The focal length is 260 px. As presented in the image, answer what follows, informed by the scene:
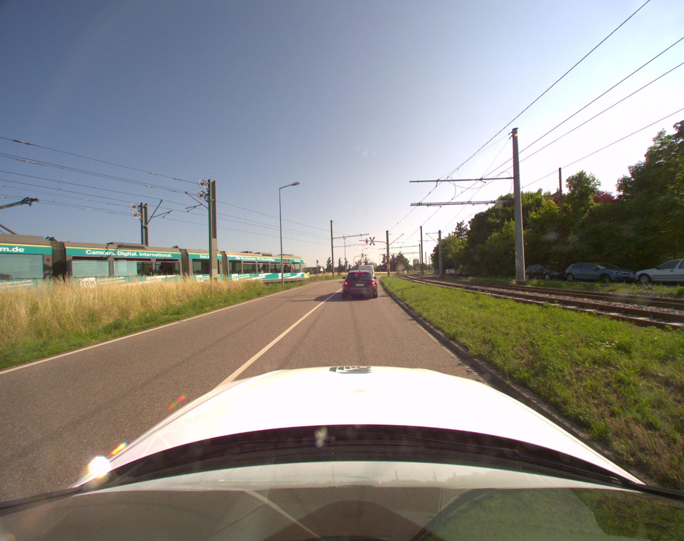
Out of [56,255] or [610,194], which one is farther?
[610,194]

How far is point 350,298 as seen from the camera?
527 inches

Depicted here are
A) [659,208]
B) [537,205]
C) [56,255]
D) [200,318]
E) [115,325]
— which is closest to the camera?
[115,325]

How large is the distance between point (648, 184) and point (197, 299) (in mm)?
34996

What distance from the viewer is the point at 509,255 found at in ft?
102

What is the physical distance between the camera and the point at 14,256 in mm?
14029

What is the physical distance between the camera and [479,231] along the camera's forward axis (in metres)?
40.1

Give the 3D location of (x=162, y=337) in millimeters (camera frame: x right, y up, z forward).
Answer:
(-4338, -1585, 6018)

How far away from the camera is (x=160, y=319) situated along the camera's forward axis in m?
7.91

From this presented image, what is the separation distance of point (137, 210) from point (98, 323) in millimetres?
17744

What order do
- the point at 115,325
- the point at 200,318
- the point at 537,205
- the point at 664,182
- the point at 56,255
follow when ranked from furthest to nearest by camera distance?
the point at 537,205, the point at 664,182, the point at 56,255, the point at 200,318, the point at 115,325

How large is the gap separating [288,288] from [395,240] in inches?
971

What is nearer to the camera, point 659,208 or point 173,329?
point 173,329

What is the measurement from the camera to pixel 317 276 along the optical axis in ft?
136

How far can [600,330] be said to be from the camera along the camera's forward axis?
3824mm

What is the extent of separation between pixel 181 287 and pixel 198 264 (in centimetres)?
1015

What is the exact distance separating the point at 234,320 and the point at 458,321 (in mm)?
6468

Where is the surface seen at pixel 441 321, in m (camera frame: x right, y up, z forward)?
(2.30, -1.27, 6.24)

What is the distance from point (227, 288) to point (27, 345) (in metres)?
9.24

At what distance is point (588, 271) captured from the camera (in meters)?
18.5

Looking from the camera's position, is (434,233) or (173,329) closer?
(173,329)

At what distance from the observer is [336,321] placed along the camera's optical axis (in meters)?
7.46

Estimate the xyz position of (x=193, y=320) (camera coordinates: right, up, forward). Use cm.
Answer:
(-481, -159, 804)
